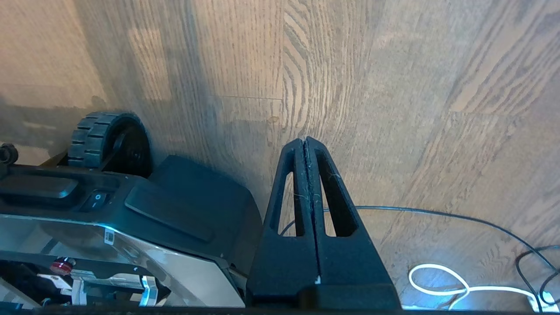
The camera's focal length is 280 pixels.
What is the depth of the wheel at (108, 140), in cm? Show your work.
Actual size ≈ 12.4 cm
Edge pixels: (72, 135), (149, 146)
Size in the image = √((149 − 72)² + (146 − 135)²) = 78 px
Distance = focal length × actual size / size in the image = 280 × 12.4 / 78 = 44.5 cm
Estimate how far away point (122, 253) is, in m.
0.353
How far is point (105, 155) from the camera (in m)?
0.418
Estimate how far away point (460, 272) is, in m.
0.715
